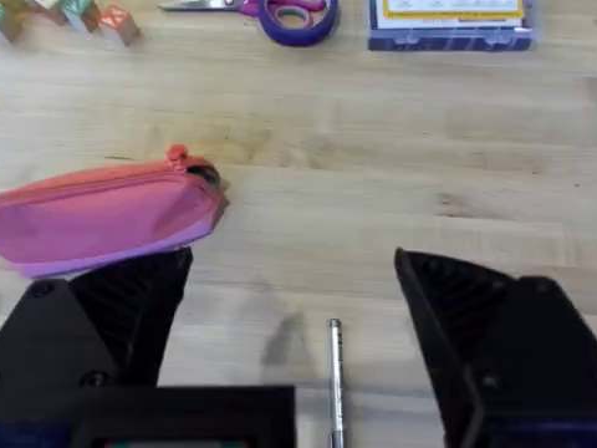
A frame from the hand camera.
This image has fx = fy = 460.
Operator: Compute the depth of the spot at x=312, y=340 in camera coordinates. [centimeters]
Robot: 44.3 cm
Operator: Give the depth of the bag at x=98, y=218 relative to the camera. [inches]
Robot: 16.2 in
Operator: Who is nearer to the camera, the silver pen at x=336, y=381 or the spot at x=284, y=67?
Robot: the silver pen at x=336, y=381
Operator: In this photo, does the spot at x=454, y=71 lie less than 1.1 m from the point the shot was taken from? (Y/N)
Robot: Y
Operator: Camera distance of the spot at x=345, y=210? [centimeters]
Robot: 48.4 cm
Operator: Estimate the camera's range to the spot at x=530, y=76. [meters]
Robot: 0.531 m
